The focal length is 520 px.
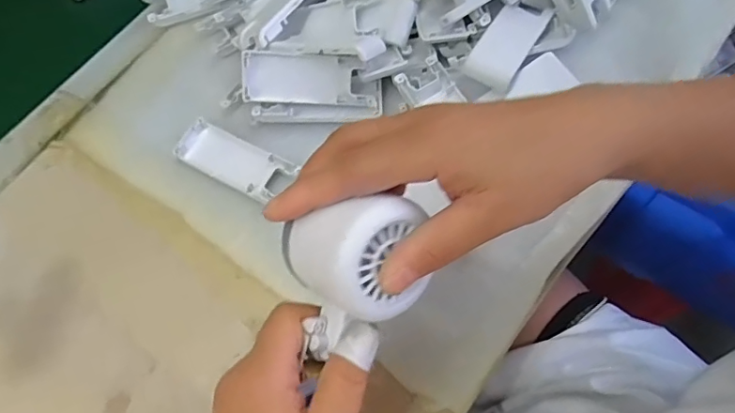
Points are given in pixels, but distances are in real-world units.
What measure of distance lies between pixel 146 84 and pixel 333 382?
354 millimetres

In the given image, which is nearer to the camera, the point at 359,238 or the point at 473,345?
the point at 359,238

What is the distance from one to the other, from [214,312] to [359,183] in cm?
22.0

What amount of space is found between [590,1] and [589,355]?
30.3cm

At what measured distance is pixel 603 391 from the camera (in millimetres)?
422

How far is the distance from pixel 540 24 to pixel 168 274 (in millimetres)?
363

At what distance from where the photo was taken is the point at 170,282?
1.325 ft

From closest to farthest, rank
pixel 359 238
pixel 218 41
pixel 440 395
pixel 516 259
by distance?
pixel 359 238 → pixel 440 395 → pixel 516 259 → pixel 218 41

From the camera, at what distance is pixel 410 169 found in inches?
8.60

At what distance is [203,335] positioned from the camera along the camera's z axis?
15.15 inches

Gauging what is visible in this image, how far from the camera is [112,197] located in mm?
430

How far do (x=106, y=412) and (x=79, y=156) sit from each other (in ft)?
0.701

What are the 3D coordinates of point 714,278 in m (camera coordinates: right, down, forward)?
(0.367, 0.076, 0.541)

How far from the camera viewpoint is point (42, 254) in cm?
41.7

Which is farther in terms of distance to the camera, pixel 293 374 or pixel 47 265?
pixel 47 265

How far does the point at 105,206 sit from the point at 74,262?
0.160 feet

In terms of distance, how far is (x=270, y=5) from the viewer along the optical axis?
47.8cm

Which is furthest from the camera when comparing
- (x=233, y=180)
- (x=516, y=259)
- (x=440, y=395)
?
(x=233, y=180)

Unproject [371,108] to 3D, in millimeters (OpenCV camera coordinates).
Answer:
(3, -80, 431)

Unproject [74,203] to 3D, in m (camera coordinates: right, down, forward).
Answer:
(-0.238, -0.002, 0.433)

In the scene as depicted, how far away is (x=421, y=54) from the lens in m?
0.449

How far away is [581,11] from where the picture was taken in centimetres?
43.1

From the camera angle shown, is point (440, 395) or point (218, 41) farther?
point (218, 41)
